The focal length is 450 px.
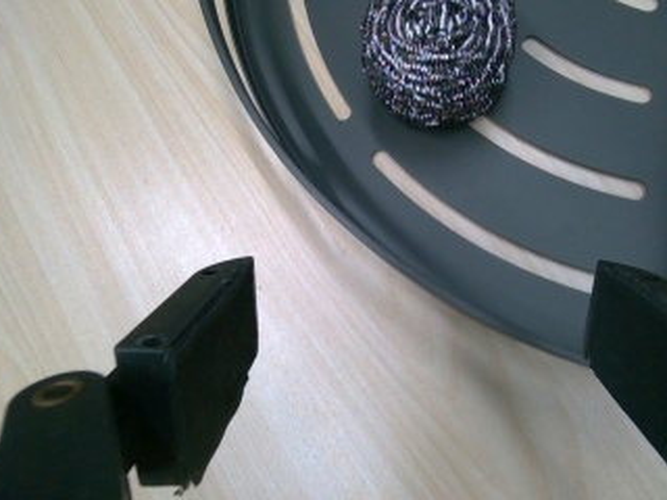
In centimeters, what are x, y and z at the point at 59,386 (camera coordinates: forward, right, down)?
(6.7, -3.8, 1.9)

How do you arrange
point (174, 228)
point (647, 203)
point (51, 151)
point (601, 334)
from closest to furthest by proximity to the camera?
point (601, 334)
point (647, 203)
point (174, 228)
point (51, 151)

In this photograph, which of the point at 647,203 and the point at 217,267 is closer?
the point at 217,267

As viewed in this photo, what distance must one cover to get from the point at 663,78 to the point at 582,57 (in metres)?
0.033

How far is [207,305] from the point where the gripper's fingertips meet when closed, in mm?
52

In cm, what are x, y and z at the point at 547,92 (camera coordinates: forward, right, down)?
(18.2, 9.0, -6.6)

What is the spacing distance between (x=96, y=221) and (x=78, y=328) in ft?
0.164

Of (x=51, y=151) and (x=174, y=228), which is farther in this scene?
(x=51, y=151)

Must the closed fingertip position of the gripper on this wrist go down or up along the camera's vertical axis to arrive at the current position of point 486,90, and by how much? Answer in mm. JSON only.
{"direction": "up", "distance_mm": 64}

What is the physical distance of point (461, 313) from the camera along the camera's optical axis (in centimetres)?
17.7

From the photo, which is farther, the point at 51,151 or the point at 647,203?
the point at 51,151

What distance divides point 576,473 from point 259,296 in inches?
5.60

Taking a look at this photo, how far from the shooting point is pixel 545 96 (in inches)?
7.14

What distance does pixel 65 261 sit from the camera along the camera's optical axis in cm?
22.6

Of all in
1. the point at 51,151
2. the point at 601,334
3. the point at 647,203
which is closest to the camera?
the point at 601,334

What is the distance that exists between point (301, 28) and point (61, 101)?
0.128 meters

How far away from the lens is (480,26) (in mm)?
152

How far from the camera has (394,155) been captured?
0.193 m

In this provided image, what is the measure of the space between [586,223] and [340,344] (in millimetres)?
110

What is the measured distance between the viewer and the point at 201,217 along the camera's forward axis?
212 mm

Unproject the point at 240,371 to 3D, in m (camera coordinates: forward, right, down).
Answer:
(0.090, -0.018, 0.024)

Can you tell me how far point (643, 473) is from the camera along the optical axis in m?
0.153

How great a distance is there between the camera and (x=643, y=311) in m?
0.074

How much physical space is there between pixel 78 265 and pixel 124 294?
29 mm

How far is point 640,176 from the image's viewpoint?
0.548 feet

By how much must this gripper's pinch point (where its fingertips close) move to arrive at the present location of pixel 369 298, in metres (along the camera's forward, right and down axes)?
(0.076, -0.004, 0.014)

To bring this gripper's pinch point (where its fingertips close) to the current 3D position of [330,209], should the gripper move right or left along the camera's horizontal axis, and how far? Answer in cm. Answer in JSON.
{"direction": "left", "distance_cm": 2.0}
